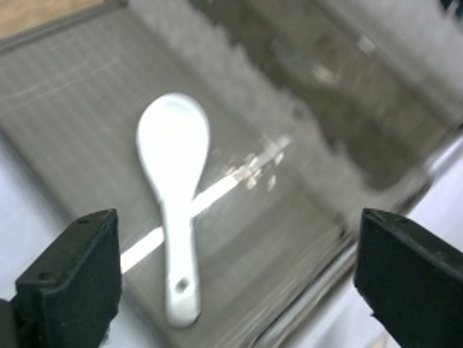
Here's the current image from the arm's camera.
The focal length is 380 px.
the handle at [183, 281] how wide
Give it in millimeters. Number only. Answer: 15
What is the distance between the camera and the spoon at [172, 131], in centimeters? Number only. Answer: 23.1
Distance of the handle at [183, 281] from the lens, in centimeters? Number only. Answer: 20.3
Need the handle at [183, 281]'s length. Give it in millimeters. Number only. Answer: 69
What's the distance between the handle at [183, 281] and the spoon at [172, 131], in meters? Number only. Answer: 0.091
